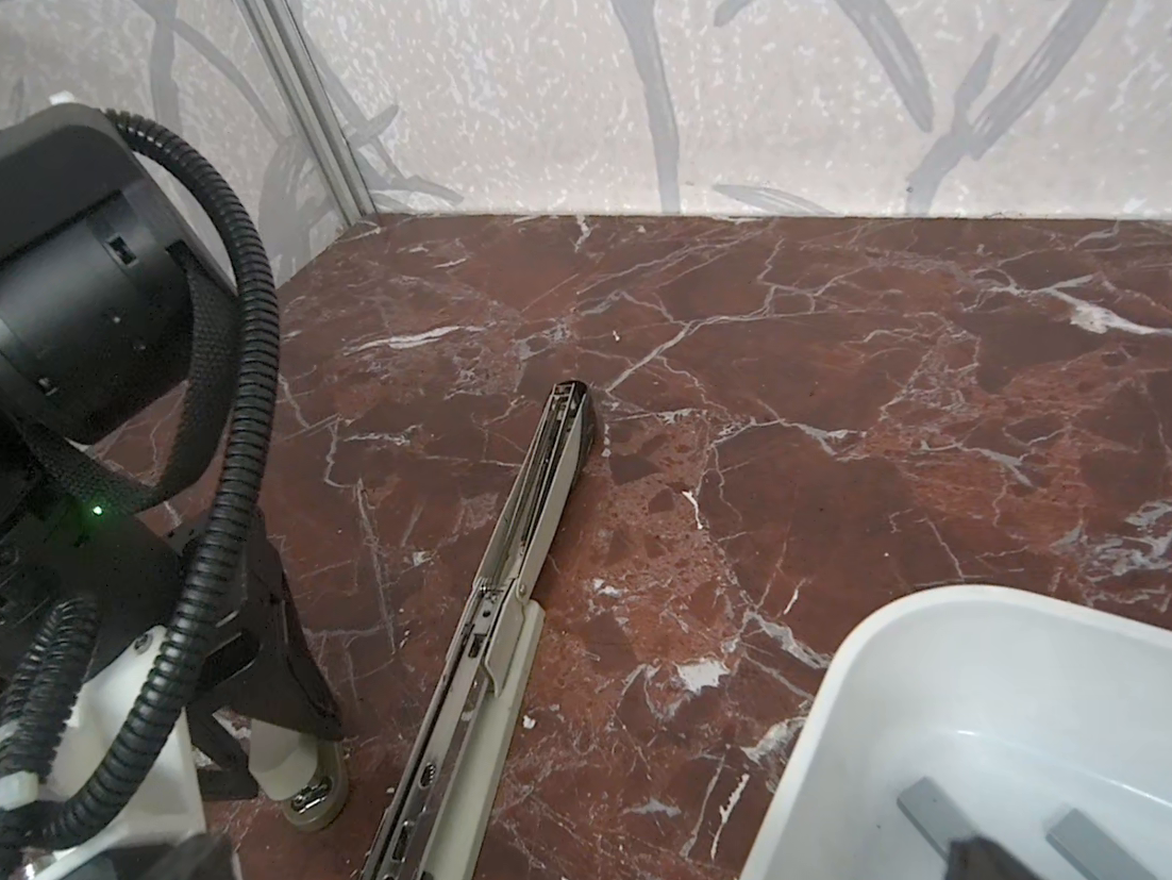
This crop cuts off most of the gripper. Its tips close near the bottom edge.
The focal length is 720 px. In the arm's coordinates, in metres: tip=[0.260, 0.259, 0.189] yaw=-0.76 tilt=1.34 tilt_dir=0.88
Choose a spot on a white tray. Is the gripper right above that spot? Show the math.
White tray: pixel (1021, 667)
Where the gripper would land: below the picture
Error right in the picture ≈ 0.114 m
Error up in the picture ≈ 0.099 m
Picture right, in the arm's axes = (cos(yaw), sin(yaw)) = (cos(-0.76), sin(-0.76)) = (0.725, -0.689)
Picture up, in the arm's axes = (-sin(yaw), cos(yaw)) = (0.689, 0.725)
Move = error right * picture right + error up * picture up = 0.114 * (0.725, -0.689) + 0.099 * (0.689, 0.725) = (0.151, -0.007) m
Target = tip + move = (0.260, 0.259) + (0.151, -0.007) = (0.411, 0.252) m
Distance to move = sqrt(0.151^2 + (-0.007)^2) = 0.151 m
Lined up (within 0.02 m)? 0.151 >= 0.02, so no
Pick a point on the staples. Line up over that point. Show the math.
Staples: pixel (1101, 859)
Where the gripper would land: below the picture
Error right in the picture ≈ 0.122 m
Error up in the picture ≈ 0.056 m
Picture right, in the arm's axes = (cos(yaw), sin(yaw)) = (cos(-0.76), sin(-0.76)) = (0.725, -0.689)
Picture up, in the arm's axes = (-sin(yaw), cos(yaw)) = (0.689, 0.725)
Move = error right * picture right + error up * picture up = 0.122 * (0.725, -0.689) + 0.056 * (0.689, 0.725) = (0.127, -0.043) m
Target = tip + move = (0.260, 0.259) + (0.127, -0.043) = (0.387, 0.216) m
Distance to move = sqrt(0.127^2 + (-0.043)^2) = 0.134 m
Lined up before moving (within 0.02 m)? 0.134 >= 0.02, so no
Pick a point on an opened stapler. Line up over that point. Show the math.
Opened stapler: pixel (468, 699)
Where the gripper would land: below the picture
Error right in the picture ≈ -0.089 m
Error up in the picture ≈ 0.130 m
Picture right, in the arm's axes = (cos(yaw), sin(yaw)) = (cos(-0.76), sin(-0.76)) = (0.725, -0.689)
Picture up, in the arm's axes = (-sin(yaw), cos(yaw)) = (0.689, 0.725)
Move = error right * picture right + error up * picture up = -0.089 * (0.725, -0.689) + 0.130 * (0.689, 0.725) = (0.025, 0.156) m
Target = tip + move = (0.260, 0.259) + (0.025, 0.156) = (0.285, 0.415) m
Distance to move = sqrt(0.025^2 + 0.156^2) = 0.158 m
Lined up before moving (within 0.02 m)? 0.158 >= 0.02, so no
